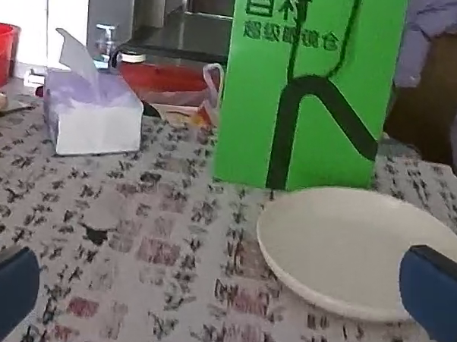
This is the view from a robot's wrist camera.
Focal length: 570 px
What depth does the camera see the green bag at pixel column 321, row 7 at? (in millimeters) 586 millimeters
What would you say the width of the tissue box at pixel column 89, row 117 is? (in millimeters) 119 millimeters
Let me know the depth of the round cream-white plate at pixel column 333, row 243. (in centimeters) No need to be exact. 56 centimeters
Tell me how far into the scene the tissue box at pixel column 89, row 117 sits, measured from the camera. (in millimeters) 662 millimeters
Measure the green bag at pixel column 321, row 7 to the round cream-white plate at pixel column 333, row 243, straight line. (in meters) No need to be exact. 0.25 meters
